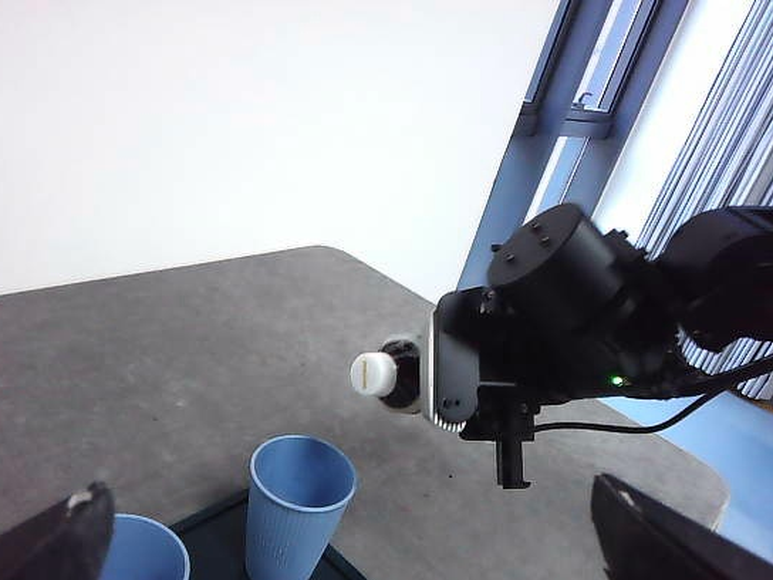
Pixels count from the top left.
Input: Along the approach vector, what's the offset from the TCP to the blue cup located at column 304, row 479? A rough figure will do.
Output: 36 centimetres
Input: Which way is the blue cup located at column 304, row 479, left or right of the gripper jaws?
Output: Left
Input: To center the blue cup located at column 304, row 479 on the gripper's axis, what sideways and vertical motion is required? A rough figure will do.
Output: 4 centimetres to the left, 23 centimetres down
